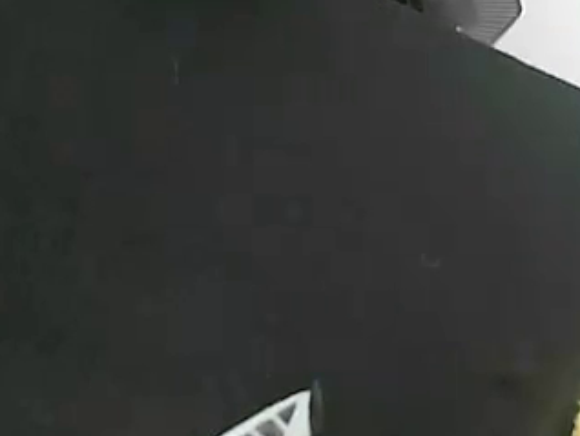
How far away from the viewer does the spot at [141, 407] sit? Give it in centimeters.
=> ~22.3 cm
i need the depth for the spot at [130, 117]
Give it in centimeters.
=> ~26.6 cm
How far is the spot at [500, 22] from where the picture was taken? Give it in centimeters.
=> ~104.8 cm
Would you say the spot at [513, 363] sits under 42 cm away from the camera? True or false?
=> true
Need the closer of the spot at [93, 365] and the spot at [522, 309] to the camera.
=> the spot at [93, 365]
What's the distance to the spot at [72, 6] from the camera position? Give it in centimeters.
=> ~27.9 cm
